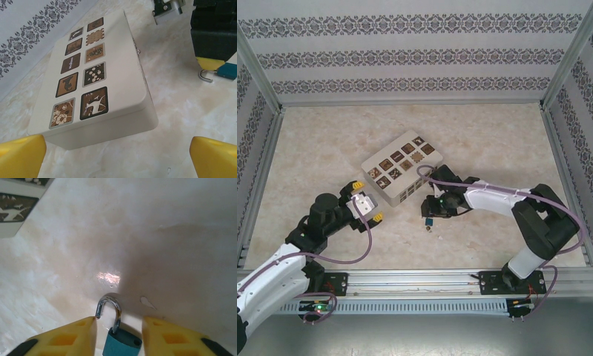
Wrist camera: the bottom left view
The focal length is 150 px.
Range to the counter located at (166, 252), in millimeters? 78
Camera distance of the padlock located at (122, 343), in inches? 3.8
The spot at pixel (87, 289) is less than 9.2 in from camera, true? Yep.
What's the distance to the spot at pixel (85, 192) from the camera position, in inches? 3.4
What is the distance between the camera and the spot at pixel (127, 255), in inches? 3.5
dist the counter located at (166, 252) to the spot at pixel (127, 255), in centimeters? 2.3
